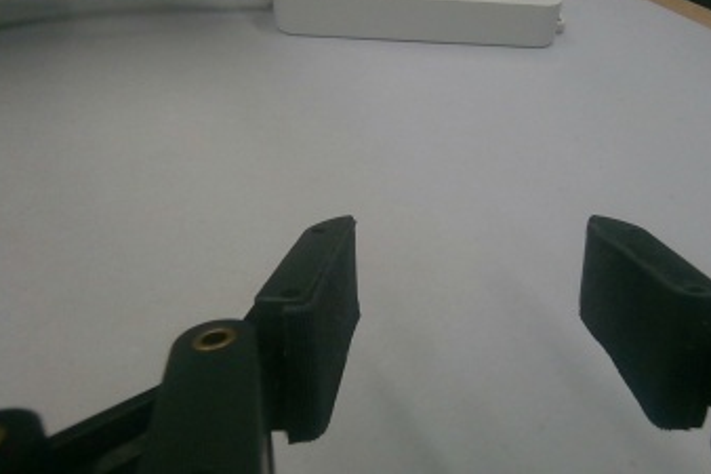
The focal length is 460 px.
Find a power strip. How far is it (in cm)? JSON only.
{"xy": [470, 5], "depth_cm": 30.8}
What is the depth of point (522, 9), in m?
0.310
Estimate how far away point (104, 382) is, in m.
0.148
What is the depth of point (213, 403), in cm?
5.4
